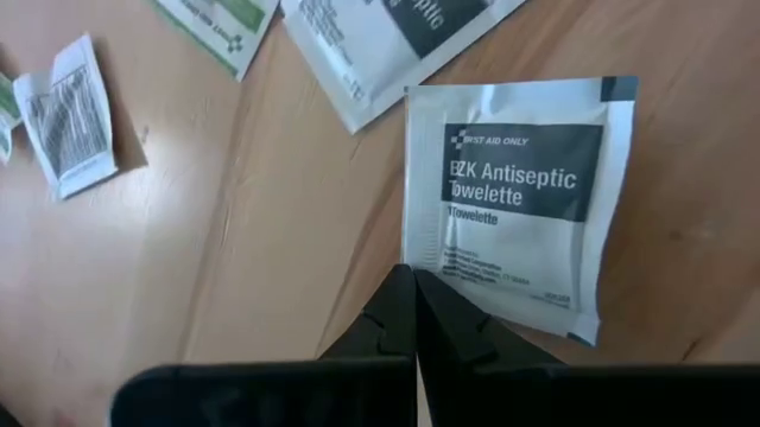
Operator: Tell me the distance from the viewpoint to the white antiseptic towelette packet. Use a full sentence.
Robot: The white antiseptic towelette packet lies at roughly 92 millimetres from the camera.
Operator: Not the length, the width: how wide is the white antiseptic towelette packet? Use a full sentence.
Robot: Width-wise, the white antiseptic towelette packet comes in at 49 millimetres.
